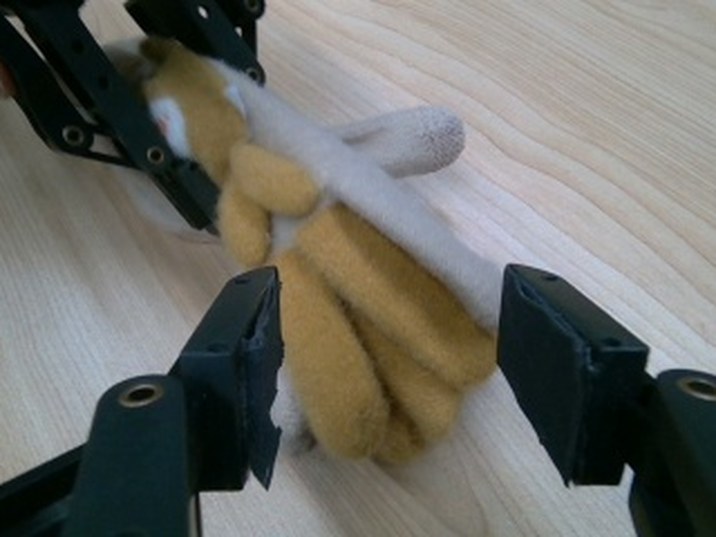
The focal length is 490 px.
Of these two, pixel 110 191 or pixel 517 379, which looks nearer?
pixel 517 379

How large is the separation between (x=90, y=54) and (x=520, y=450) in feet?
0.558

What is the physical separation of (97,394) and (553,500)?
15.3 cm

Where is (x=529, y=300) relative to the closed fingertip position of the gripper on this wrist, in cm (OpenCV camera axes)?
(2.3, -0.1, -2.6)

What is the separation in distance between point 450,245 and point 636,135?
4.94 inches

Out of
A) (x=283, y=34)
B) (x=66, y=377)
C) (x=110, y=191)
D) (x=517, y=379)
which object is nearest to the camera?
(x=517, y=379)

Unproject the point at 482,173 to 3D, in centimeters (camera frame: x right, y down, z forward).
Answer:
(5.2, -4.0, 20.4)

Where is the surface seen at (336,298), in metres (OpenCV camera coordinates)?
(-0.006, 0.009, 0.145)

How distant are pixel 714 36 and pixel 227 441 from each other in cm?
28.6

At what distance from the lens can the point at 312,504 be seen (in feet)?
0.483

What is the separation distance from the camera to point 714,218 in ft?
0.616

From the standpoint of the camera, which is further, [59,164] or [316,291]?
[59,164]

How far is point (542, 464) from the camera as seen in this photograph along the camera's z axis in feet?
0.492

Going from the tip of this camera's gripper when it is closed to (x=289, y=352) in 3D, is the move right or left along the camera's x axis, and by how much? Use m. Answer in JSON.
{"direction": "left", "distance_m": 0.027}

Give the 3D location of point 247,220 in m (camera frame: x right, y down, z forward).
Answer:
(-0.035, -0.015, 0.152)

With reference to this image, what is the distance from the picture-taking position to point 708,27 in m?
0.238

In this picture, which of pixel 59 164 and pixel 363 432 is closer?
pixel 363 432

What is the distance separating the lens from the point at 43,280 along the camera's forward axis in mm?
191

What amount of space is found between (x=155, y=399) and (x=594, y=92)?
229mm

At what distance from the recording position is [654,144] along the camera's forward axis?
20.6 cm

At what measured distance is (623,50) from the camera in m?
0.234

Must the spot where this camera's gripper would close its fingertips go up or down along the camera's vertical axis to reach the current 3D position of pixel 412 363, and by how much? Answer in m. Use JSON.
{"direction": "down", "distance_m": 0.022}

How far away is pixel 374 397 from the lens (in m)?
0.136

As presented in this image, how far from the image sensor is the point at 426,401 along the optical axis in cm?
14.3

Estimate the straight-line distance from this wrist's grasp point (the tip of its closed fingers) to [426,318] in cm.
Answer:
3.4

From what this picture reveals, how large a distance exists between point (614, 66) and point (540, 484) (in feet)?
0.629

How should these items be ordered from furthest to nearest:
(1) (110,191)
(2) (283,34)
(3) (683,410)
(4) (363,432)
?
(2) (283,34) → (1) (110,191) → (4) (363,432) → (3) (683,410)
